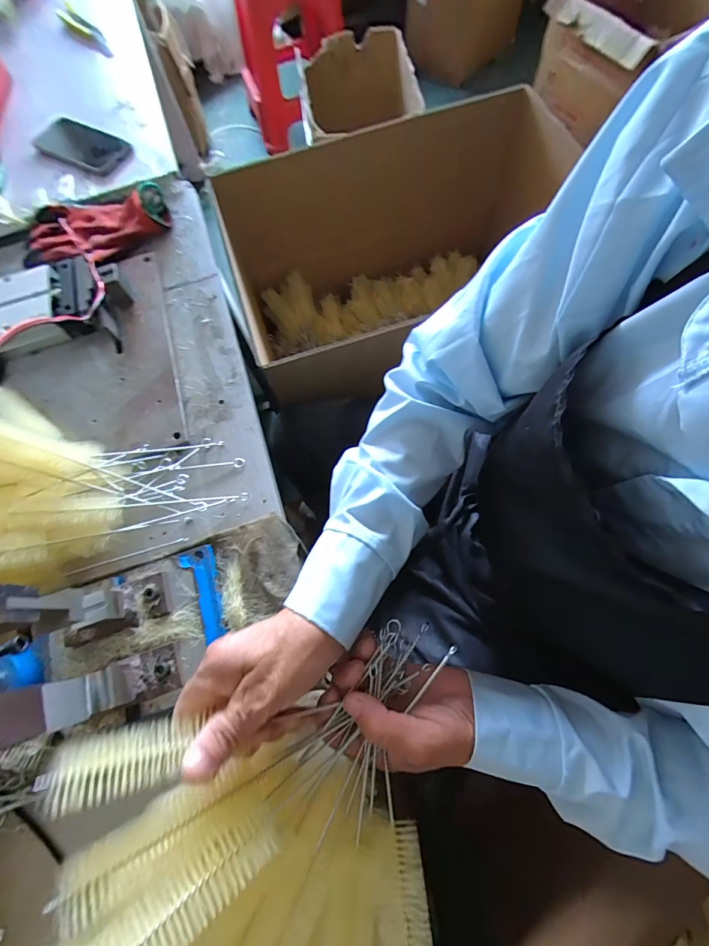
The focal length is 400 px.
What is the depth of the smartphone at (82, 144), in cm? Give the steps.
Edges: (42, 131), (123, 162)
Actual size across the line of sight ≈ 14.1 cm
Size in pixels = √((123 − 42)² + (162 − 131)²) = 87 px
Depth = focal length × actual size / size in pixels = 400 × 14.1 / 87 = 64.8 cm
